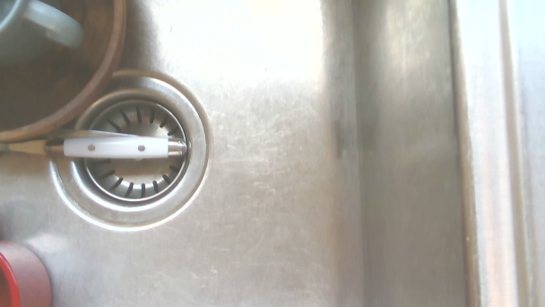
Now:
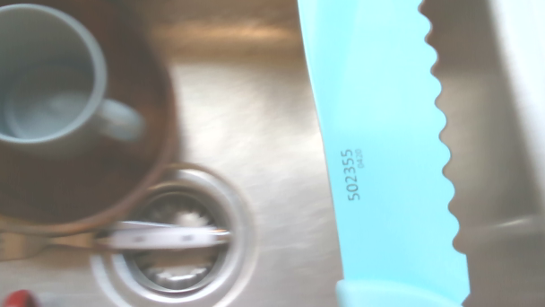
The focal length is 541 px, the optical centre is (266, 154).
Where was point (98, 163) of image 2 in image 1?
[47, 69]
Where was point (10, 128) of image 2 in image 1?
out of view
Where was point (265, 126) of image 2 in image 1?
[227, 30]
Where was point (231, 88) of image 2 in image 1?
out of view
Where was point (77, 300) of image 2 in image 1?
[33, 204]
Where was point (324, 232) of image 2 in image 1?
[285, 145]
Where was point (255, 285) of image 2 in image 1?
[209, 196]
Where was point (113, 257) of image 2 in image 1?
[69, 164]
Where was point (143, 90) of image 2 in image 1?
out of view
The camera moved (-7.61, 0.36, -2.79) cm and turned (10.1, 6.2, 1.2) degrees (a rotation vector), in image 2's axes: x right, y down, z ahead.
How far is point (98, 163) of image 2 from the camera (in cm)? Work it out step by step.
Match in image 1: (47, 69)
Lens distortion: small
Corrected for the turn = (47, 69) rotated by (-10.1, -6.2, -1.2) degrees = (-22, 169)
Shift in x = -22 - 98 = -120 px
Pixels from centre = -22 - 266 = -288 px
Depth = (focal length * move right - pixels from centre * move ahead) / shift = (541 * (-7.61) - (-288) * (-2.79)) / (-120) = (-4117.01 - 803.52) / (-120) = -4920.53 / (-120) = 41.0 cm
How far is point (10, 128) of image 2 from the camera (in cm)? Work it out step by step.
Match in image 1: out of view, so can't triangulate
Depth by eye ≈ 39.8 cm
